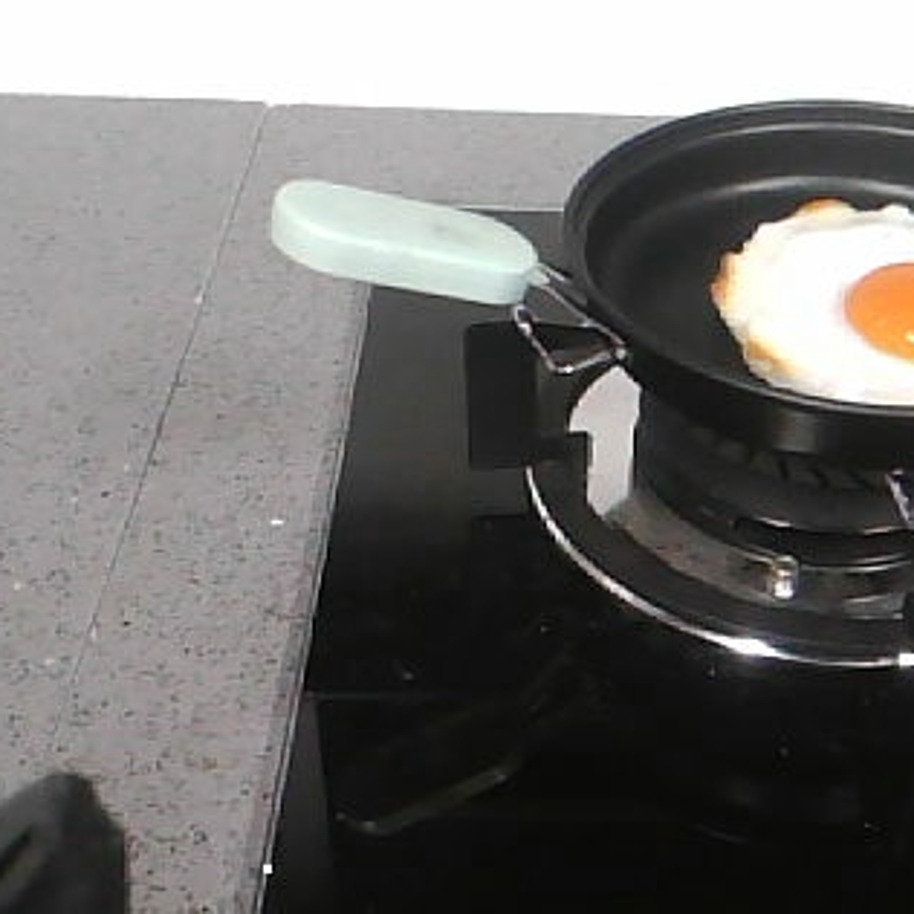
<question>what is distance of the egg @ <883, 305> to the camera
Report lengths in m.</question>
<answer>0.380 m</answer>
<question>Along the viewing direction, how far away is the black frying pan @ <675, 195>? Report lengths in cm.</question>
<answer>43.6 cm</answer>
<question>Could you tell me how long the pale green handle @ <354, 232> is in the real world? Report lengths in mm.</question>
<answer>64 mm</answer>
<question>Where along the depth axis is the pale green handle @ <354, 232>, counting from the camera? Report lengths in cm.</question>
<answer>32.6 cm</answer>
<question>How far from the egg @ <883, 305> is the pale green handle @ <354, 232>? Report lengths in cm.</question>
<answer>14.4 cm</answer>
